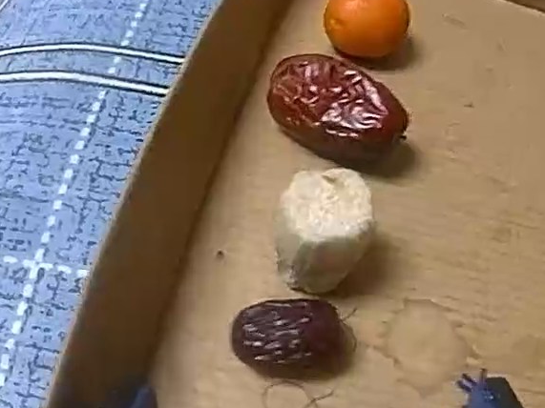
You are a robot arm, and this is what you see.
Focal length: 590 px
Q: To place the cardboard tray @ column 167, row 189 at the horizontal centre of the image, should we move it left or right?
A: right
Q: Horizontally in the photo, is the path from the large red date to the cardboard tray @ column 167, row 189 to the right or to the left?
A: left
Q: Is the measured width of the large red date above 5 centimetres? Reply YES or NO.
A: NO
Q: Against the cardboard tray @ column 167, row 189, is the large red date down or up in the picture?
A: up
